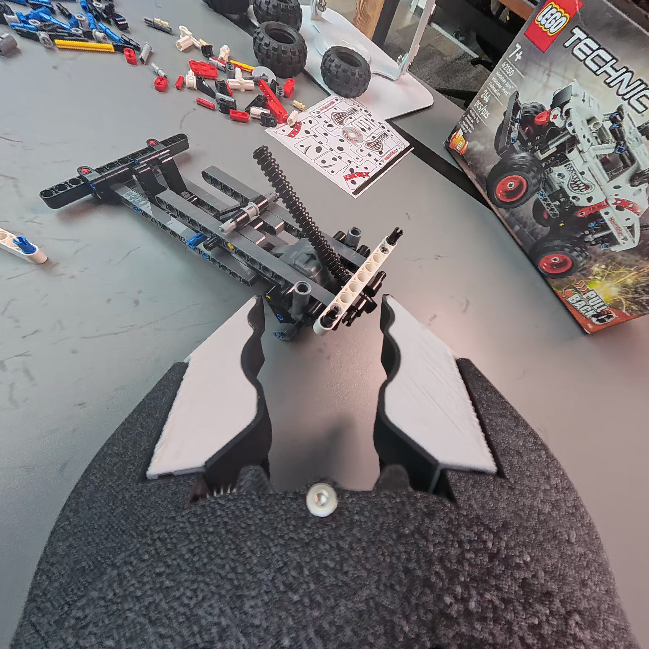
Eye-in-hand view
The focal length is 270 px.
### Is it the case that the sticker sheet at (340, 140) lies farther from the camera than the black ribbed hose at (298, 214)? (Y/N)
Y.

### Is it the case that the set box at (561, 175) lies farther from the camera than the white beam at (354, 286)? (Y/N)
Y.

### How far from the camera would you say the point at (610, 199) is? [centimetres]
About 21.8 centimetres.

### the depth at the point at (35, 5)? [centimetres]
About 23.1 centimetres.

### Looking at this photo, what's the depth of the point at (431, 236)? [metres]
About 0.256 metres.

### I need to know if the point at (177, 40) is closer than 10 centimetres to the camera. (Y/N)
N.

